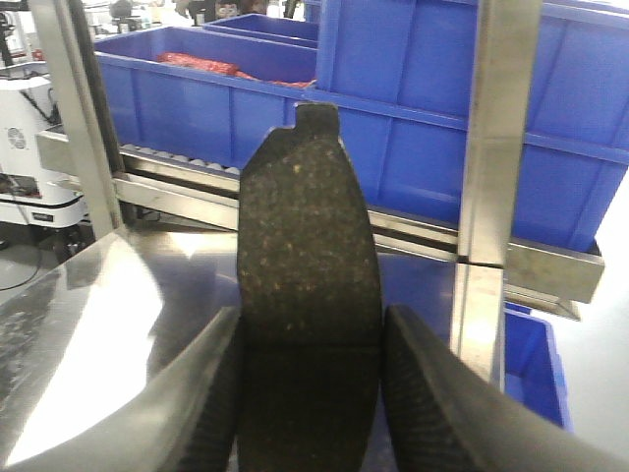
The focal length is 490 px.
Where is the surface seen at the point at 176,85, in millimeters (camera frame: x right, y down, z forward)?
(-234, -234, 840)

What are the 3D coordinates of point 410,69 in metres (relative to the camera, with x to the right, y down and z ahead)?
(0.135, -0.209, 0.670)

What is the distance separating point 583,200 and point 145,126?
74.2cm

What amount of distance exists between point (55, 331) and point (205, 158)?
0.431 metres

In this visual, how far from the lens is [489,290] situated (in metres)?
0.613

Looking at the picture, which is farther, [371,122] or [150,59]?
[150,59]

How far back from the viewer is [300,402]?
0.379ft

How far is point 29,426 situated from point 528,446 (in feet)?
1.652

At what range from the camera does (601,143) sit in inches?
25.17

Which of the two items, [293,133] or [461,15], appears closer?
[293,133]

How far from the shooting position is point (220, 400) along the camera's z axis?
8.9cm

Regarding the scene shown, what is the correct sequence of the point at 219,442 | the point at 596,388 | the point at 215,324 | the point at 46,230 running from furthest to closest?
the point at 46,230, the point at 596,388, the point at 215,324, the point at 219,442

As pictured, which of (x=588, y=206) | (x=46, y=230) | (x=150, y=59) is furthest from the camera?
(x=46, y=230)

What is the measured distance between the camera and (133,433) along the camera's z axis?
6.8cm

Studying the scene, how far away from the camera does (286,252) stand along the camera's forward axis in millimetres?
111

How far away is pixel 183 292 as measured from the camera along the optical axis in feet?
2.080

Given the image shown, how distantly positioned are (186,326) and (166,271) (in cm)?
13.5

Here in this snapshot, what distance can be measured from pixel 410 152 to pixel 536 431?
67.7 cm

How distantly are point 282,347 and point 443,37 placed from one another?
0.615 metres

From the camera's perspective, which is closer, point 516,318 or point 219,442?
point 219,442

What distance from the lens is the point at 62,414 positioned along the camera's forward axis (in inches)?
18.02

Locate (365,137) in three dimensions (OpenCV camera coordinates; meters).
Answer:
(0.080, -0.127, 0.737)

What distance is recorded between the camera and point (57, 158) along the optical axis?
890mm
